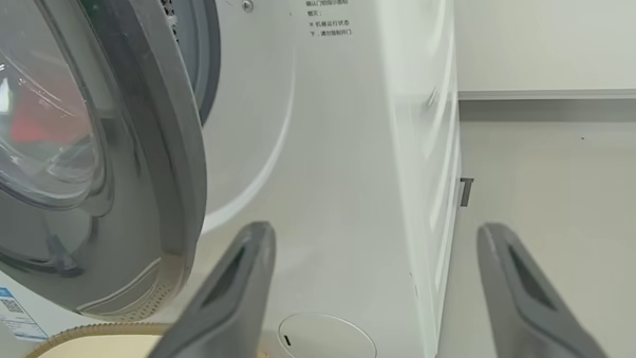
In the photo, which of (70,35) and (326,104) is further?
(326,104)

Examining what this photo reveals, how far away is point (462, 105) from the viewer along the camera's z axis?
1171 mm

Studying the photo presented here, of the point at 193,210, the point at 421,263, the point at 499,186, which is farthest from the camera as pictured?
the point at 499,186

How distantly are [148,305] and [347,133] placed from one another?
199 mm

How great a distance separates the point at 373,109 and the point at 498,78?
0.676 metres

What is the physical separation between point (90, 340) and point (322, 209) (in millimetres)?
317

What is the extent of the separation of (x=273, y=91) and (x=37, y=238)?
0.872ft

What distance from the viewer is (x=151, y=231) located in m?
0.328

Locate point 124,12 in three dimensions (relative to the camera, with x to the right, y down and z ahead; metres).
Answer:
(-0.083, -0.071, 0.238)

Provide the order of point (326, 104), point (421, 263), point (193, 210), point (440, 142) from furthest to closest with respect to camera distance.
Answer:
point (440, 142) → point (421, 263) → point (326, 104) → point (193, 210)

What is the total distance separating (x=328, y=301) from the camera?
52.7 centimetres

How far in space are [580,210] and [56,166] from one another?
73.8cm

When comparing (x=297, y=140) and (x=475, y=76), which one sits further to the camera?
(x=475, y=76)

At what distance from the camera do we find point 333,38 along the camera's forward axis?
370 mm

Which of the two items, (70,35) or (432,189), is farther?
(432,189)

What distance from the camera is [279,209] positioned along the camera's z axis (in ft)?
1.546

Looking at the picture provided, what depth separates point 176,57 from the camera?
0.268 meters

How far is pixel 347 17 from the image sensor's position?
360mm

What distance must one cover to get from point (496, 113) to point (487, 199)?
31.1 cm

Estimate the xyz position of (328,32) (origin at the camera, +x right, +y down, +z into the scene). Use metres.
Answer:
(0.007, -0.100, 0.369)

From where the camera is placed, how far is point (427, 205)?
506 millimetres

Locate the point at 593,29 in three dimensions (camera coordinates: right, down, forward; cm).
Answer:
(46.9, -25.7, 88.5)

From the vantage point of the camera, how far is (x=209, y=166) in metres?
0.487
